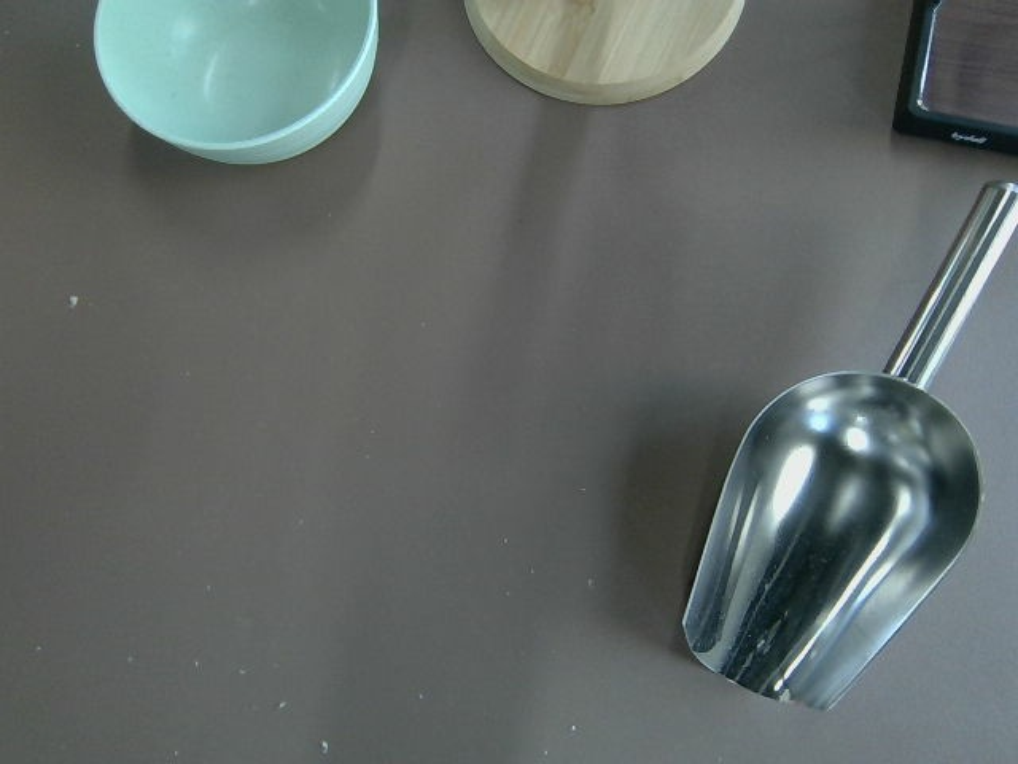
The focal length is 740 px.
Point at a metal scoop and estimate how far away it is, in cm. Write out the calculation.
Location: (835, 543)
Edges: (807, 379), (974, 522)
Span in pixels = √((974 − 807)² + (522 − 379)²) = 220 px
Real span ≈ 8.7 cm
Depth = focal length × real span / span in pixels = 740 × 8.7 / 220 = 29.3 cm
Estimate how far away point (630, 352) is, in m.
0.358
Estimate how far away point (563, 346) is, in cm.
36.1
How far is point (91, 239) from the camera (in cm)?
38.6
